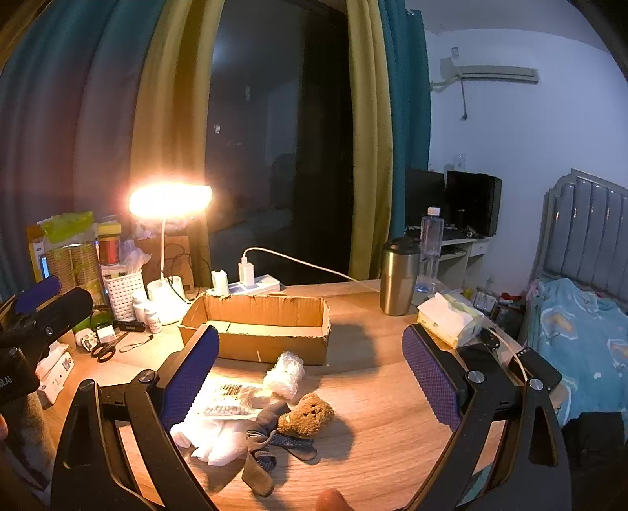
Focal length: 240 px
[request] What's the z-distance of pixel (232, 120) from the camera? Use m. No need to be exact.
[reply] 0.85
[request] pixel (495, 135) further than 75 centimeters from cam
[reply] Yes.
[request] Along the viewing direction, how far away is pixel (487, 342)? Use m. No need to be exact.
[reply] 0.36
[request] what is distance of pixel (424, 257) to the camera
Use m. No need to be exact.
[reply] 0.59
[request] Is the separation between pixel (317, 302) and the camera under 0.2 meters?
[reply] No.
